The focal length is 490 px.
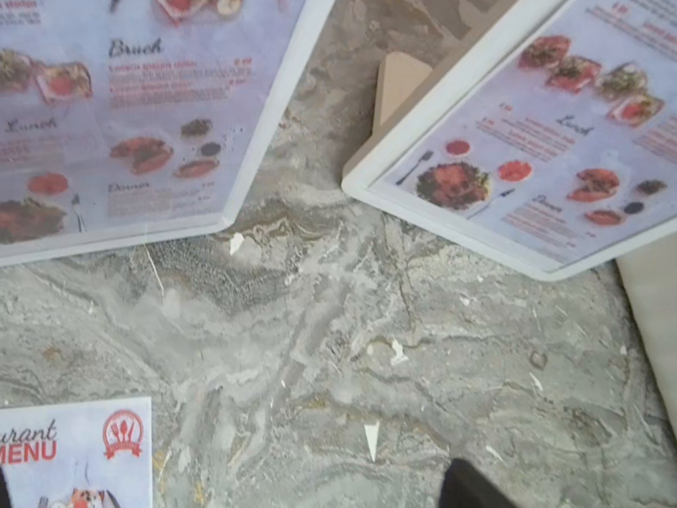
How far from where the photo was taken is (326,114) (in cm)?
31.9

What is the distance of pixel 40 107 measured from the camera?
0.139 m

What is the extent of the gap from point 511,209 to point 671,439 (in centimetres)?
20.8

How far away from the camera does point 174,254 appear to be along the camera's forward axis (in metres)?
0.263

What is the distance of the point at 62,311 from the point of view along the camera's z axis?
232 mm

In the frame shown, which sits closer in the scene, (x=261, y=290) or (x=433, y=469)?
(x=261, y=290)

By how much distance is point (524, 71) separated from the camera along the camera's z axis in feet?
0.768

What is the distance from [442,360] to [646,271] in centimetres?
15.1

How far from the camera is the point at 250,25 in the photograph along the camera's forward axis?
0.145 meters

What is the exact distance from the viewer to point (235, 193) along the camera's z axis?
23.8 centimetres

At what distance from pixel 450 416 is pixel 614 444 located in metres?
0.125

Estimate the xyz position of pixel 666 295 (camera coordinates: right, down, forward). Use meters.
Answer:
(0.198, 0.021, 0.372)

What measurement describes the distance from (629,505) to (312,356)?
0.235 m

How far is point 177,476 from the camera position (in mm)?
252

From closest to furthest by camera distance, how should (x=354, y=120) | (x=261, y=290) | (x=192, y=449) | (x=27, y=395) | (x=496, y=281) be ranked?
(x=27, y=395) → (x=192, y=449) → (x=261, y=290) → (x=354, y=120) → (x=496, y=281)

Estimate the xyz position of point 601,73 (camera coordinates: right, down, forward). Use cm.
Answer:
(10.7, -7.3, 23.4)

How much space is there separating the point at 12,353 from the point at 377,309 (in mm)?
205

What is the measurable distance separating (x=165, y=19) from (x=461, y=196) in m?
0.215

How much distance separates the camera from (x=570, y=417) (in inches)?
14.71

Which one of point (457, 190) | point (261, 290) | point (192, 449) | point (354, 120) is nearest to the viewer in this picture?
point (192, 449)

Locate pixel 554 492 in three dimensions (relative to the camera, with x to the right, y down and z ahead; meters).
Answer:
(0.126, 0.135, 0.359)

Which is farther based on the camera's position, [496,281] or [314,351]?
[496,281]

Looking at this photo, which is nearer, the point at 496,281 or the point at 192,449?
the point at 192,449
